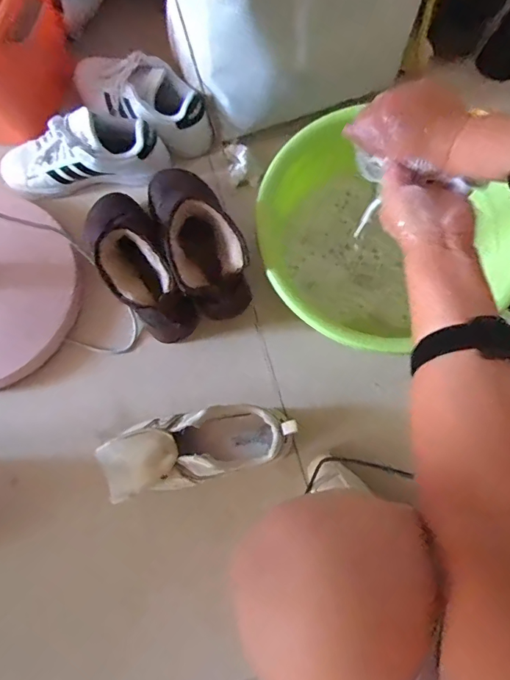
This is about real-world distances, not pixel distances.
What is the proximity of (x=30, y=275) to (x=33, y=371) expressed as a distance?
0.514ft

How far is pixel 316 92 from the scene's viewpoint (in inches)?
27.66

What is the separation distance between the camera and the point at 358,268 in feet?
2.259

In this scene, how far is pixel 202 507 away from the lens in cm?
70.5

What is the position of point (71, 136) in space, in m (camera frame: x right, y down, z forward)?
(-0.289, -0.321, 0.710)

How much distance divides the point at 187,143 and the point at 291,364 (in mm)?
425

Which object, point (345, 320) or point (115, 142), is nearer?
point (345, 320)

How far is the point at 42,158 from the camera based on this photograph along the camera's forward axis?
734 mm

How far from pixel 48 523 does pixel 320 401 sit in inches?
23.14

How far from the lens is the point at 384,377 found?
0.695 meters

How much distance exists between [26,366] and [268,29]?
1.965 feet

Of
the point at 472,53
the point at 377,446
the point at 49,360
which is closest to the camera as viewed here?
the point at 377,446

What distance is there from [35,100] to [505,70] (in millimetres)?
857

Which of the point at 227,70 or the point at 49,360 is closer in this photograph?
the point at 227,70

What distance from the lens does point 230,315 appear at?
726 millimetres

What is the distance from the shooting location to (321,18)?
59.9 centimetres

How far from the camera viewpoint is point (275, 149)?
80.0 cm

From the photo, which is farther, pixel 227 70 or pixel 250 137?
pixel 250 137

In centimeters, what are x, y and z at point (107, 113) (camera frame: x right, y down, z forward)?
(-25.4, -39.1, 77.6)

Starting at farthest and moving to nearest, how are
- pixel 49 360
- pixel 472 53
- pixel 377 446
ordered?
pixel 472 53 → pixel 49 360 → pixel 377 446

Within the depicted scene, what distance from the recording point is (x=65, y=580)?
87.9cm

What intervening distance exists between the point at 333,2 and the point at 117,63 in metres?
0.369

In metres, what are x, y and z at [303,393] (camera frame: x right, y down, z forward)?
(0.072, 0.080, 0.675)
